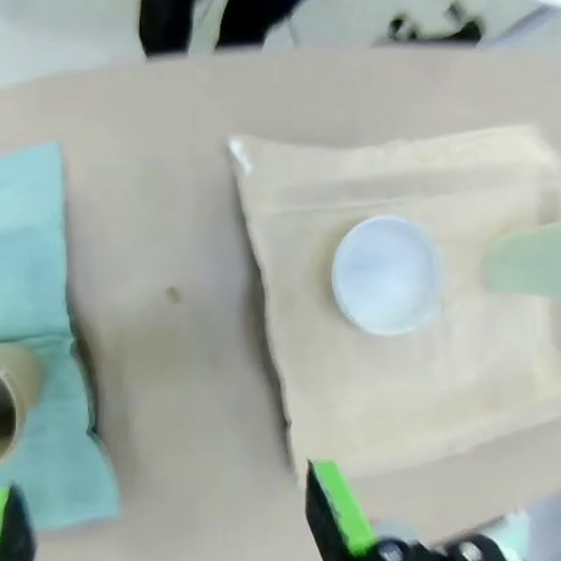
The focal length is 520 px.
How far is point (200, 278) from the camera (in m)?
0.512
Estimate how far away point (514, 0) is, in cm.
146.6
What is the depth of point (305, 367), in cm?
51.6
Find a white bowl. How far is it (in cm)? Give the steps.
Pixel: (387, 262)
Edge pixels: (386, 216), (386, 334)
Span in the image = 334 - 216 = 118 px
Real span ≈ 11.9 cm
Distance from the camera = focal length * real span / span in the image = 520 * 11.9 / 118 = 52.4 cm
